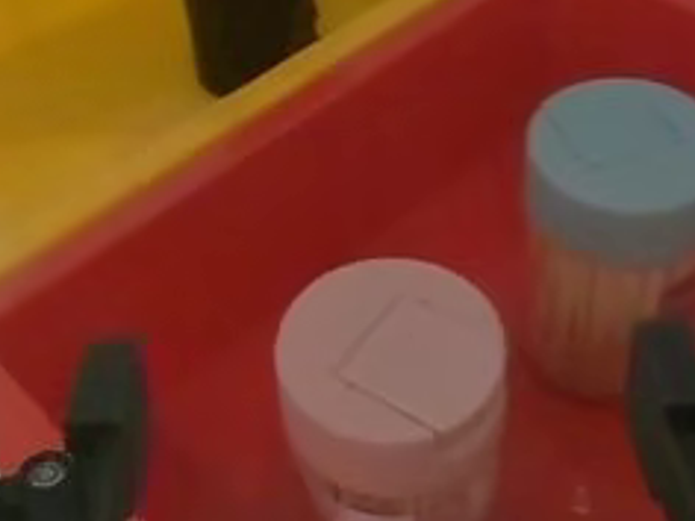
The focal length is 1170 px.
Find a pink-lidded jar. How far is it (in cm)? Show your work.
Position in the image: (393, 345)
Edge pixels: (287, 425), (502, 425)
Size in the image = 502 - 287 = 215 px
True size ~ 4.5 cm
Distance = focal length * true size / size in the image = 1170 * 4.5 / 215 = 24.5 cm
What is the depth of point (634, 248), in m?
0.282
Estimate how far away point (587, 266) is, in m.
0.291
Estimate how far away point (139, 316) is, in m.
0.313
